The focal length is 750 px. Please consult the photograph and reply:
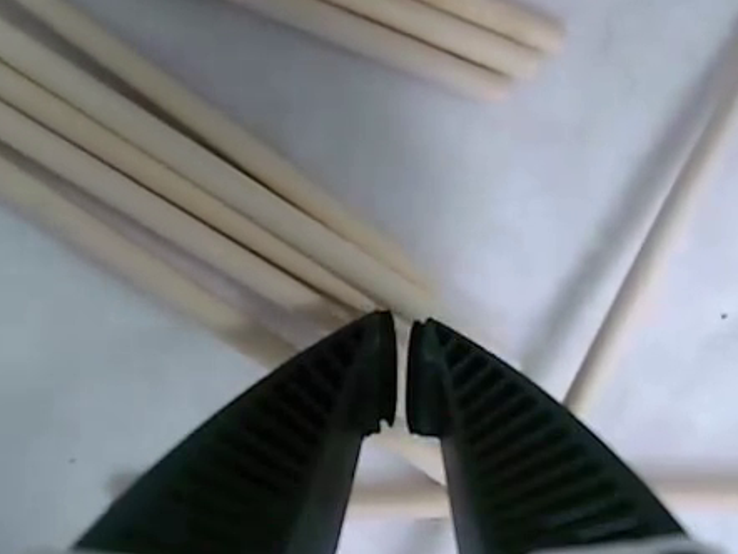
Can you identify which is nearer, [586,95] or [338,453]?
[338,453]

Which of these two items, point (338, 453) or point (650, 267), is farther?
point (650, 267)

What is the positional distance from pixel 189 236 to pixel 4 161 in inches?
1.24

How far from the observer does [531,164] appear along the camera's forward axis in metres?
0.133

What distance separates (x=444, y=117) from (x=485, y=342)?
42 millimetres

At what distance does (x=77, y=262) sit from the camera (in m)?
0.133

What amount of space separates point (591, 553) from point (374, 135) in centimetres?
7.9

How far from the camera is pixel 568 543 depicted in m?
0.081

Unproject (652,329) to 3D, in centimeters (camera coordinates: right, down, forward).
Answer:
(5.3, 1.0, 13.8)

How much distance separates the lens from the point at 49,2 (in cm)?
12.6

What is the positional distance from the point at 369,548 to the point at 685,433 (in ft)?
0.208

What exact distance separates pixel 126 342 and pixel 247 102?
47 millimetres

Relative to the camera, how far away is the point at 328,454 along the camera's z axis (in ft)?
0.327

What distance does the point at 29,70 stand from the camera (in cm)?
12.8

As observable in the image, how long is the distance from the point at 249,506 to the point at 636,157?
0.295 ft

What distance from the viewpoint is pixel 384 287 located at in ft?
0.442

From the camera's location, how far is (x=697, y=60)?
0.130 meters

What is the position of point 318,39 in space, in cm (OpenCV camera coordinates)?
(-0.9, -4.1, 12.9)

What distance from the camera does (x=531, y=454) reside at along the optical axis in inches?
3.77

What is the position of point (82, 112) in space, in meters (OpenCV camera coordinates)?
(-0.047, -0.027, 0.129)
